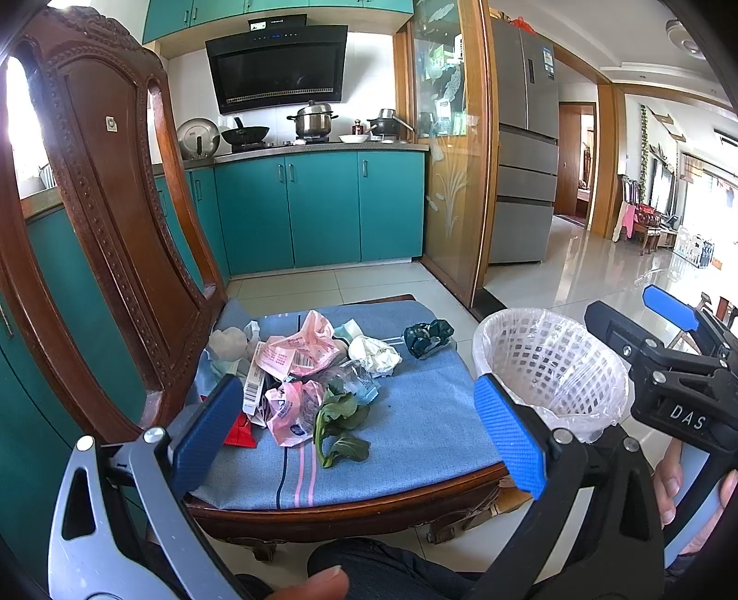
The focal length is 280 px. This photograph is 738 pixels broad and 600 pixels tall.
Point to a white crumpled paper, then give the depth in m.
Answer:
[374, 356], 0.390 m

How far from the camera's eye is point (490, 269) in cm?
180.8

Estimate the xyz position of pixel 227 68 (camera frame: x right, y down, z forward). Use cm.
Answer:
(-84.0, -148.1, 124.4)

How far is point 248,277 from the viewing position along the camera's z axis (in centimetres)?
172.2

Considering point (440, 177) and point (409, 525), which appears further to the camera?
point (440, 177)

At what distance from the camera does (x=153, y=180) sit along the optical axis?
306 millimetres

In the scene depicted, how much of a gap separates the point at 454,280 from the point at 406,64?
163.1 cm

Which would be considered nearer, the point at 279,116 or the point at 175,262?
the point at 175,262

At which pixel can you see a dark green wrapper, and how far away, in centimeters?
[427,337], 41.0 centimeters

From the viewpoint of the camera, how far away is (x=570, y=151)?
130.39 inches

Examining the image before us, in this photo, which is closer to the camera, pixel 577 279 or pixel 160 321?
pixel 160 321

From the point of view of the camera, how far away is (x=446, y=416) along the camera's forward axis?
12.93 inches

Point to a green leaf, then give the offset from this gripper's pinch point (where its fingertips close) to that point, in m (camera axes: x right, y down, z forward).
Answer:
[341,423], offset (-0.018, 0.113, 0.178)

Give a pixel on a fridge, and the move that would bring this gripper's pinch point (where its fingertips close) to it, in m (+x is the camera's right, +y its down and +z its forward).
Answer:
[526, 162], offset (1.134, -0.934, 1.363)

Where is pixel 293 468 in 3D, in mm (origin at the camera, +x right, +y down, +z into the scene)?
(-72, 195, 274)

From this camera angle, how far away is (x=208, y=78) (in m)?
1.413

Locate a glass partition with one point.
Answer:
(448, 162)

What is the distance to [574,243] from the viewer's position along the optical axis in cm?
247.0

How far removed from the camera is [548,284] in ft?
5.316

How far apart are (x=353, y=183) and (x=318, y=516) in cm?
160.8

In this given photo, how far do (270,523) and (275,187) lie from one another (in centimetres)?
157.9

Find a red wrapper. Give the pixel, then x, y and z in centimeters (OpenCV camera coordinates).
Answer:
[240, 434], at (-14.2, 16.8, 29.6)

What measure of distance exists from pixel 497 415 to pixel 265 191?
164.3cm
